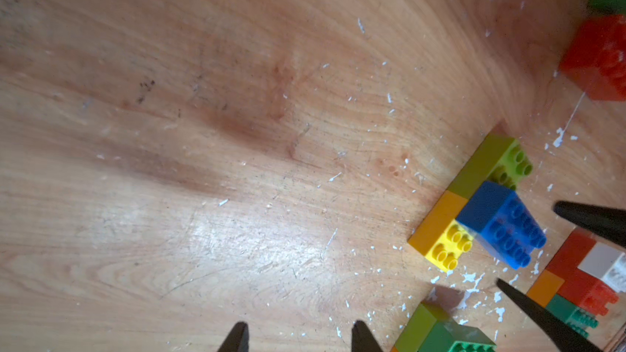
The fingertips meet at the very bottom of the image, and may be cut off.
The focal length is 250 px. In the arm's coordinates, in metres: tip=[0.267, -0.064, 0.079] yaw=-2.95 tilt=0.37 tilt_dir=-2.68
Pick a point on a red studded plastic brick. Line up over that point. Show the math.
Red studded plastic brick: pixel (585, 291)
Going straight down, the gripper lands at: (262, 244)
Gap right in the image ≈ 0.313 m
Gap up in the image ≈ -0.096 m
Image right, in the arm's axes = (cos(yaw), sin(yaw)) = (cos(-2.95), sin(-2.95)) = (-0.982, -0.190)
Image up, in the arm's axes = (-sin(yaw), cos(yaw)) = (0.190, -0.982)
Move = gap right * image right + gap up * image up = 0.313 * (-0.982, -0.190) + (-0.096) * (0.190, -0.982) = (-0.326, 0.035) m
New position = tip + move = (0.267, -0.064) + (-0.326, 0.035) = (-0.059, -0.029) m
Distance to move = sqrt((-0.326)^2 + 0.035^2) = 0.328 m
Lined up before the move (within 0.02 m)? 0.328 >= 0.02, so no
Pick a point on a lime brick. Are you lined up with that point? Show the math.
Lime brick: pixel (499, 163)
Going straight down, the gripper lands at: (262, 244)
Gap right in the image ≈ 0.160 m
Gap up in the image ≈ 0.037 m
Image right, in the arm's axes = (cos(yaw), sin(yaw)) = (cos(-2.95), sin(-2.95)) = (-0.982, -0.190)
Image up, in the arm's axes = (-sin(yaw), cos(yaw)) = (0.190, -0.982)
Move = gap right * image right + gap up * image up = 0.160 * (-0.982, -0.190) + 0.037 * (0.190, -0.982) = (-0.150, -0.067) m
New position = tip + move = (0.267, -0.064) + (-0.150, -0.067) = (0.117, -0.131) m
Distance to move = sqrt((-0.150)^2 + (-0.067)^2) = 0.164 m
Lined up (within 0.02 m)? 0.164 >= 0.02, so no
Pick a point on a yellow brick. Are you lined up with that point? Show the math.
Yellow brick: pixel (440, 240)
Going straight down, the gripper lands at: (262, 244)
Gap right in the image ≈ 0.122 m
Gap up in the image ≈ -0.011 m
Image right, in the arm's axes = (cos(yaw), sin(yaw)) = (cos(-2.95), sin(-2.95)) = (-0.982, -0.190)
Image up, in the arm's axes = (-sin(yaw), cos(yaw)) = (0.190, -0.982)
Move = gap right * image right + gap up * image up = 0.122 * (-0.982, -0.190) + (-0.011) * (0.190, -0.982) = (-0.122, -0.012) m
New position = tip + move = (0.267, -0.064) + (-0.122, -0.012) = (0.145, -0.076) m
Distance to move = sqrt((-0.122)^2 + (-0.012)^2) = 0.123 m
Lined up (within 0.02 m)? 0.123 >= 0.02, so no
